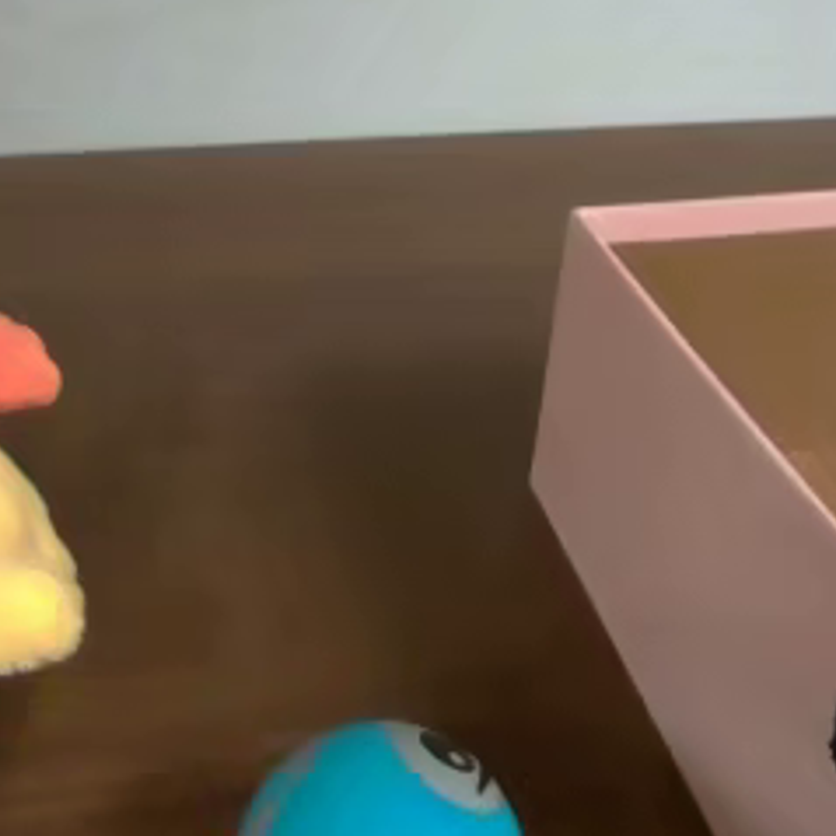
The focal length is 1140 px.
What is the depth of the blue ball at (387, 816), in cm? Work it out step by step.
Real span ≈ 5.2 cm
Endpoints: (246, 816), (515, 816)
Apparent span = 515 - 246 = 269 px
Depth = focal length * real span / apparent span = 1140 * 5.2 / 269 = 22.0 cm
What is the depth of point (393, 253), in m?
0.53
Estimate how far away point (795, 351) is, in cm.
36.0
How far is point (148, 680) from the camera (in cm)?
30.8
